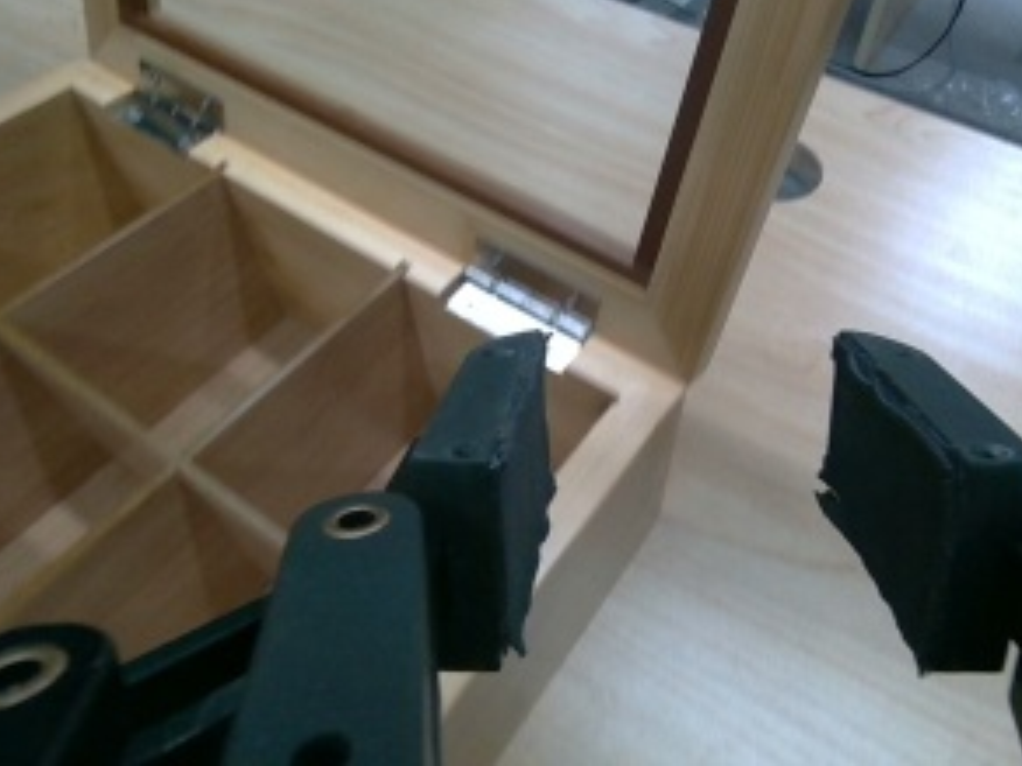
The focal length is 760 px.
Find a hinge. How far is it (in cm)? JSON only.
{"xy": [169, 110], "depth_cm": 23.4}
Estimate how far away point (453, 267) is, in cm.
19.9
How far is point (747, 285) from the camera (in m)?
0.30
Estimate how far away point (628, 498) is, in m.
0.18
